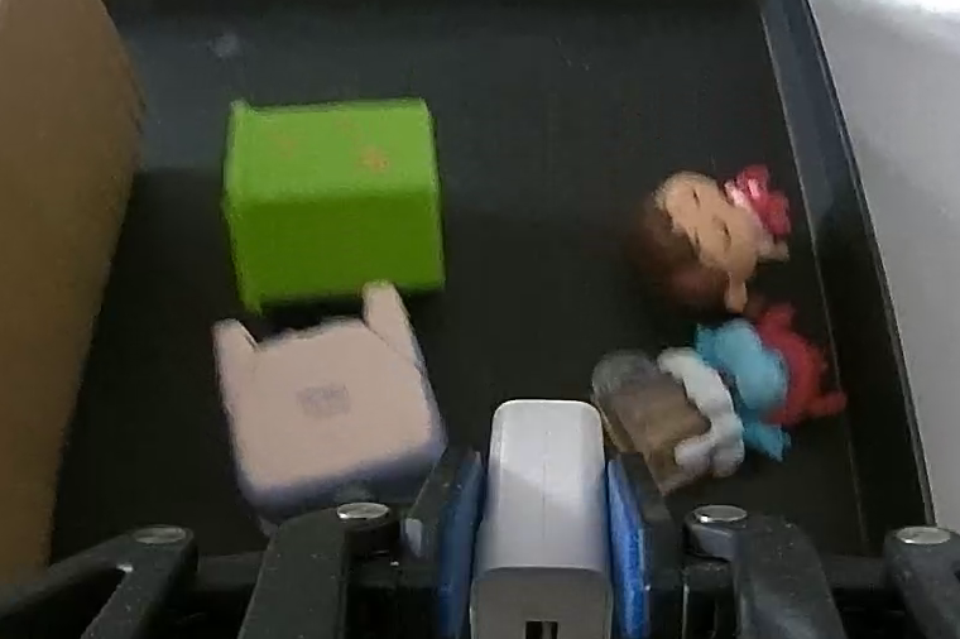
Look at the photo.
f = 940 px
Input: If this photo were flipped left-to-right, on which side would the green cube at 330,212 appear, right or left?
Output: right
Input: Is more or less of the green cube at 330,212 found on the photo's right half than on its left half?
Output: less
Input: If a scanner read this picture from top to bottom, which of the green cube at 330,212 or the white USB charger would get scanned first?
Output: the green cube
